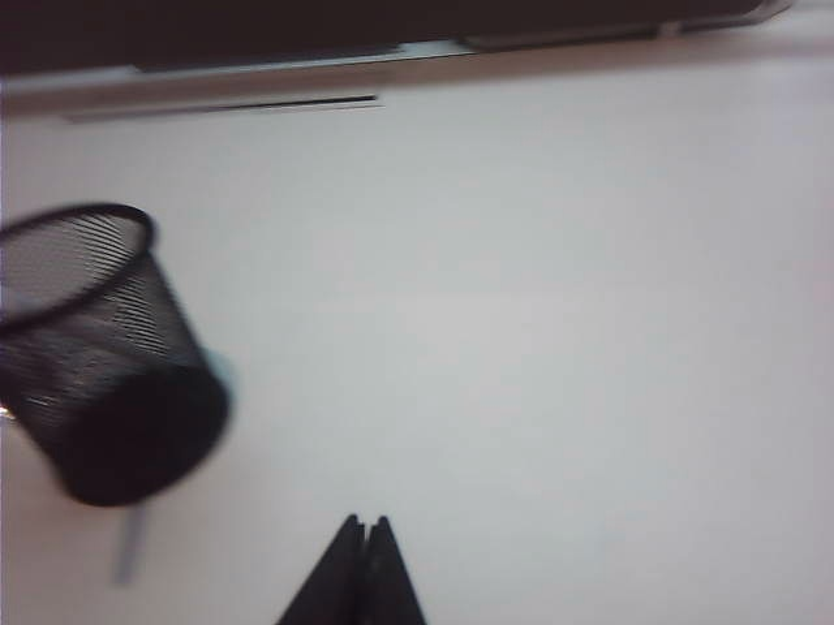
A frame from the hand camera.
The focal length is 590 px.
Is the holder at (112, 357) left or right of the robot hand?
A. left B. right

A.

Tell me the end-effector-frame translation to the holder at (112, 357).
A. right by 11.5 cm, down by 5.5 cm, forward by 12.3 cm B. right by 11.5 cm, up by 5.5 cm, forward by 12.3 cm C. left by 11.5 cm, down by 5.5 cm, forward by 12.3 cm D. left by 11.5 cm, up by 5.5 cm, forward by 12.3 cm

C.

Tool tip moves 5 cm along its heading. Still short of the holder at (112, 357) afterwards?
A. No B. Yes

B.

